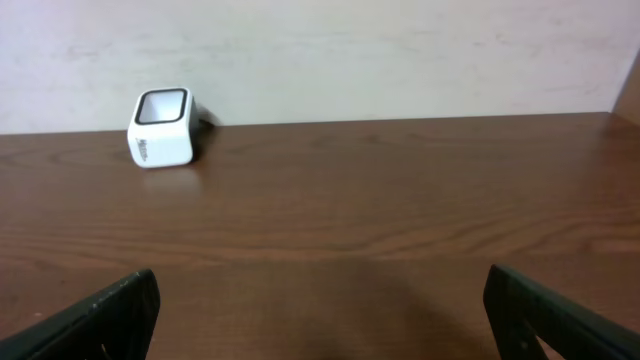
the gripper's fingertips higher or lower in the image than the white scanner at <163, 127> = lower
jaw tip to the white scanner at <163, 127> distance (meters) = 0.448
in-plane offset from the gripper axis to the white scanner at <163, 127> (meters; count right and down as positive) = -0.225, 0.056
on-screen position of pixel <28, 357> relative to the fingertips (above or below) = below
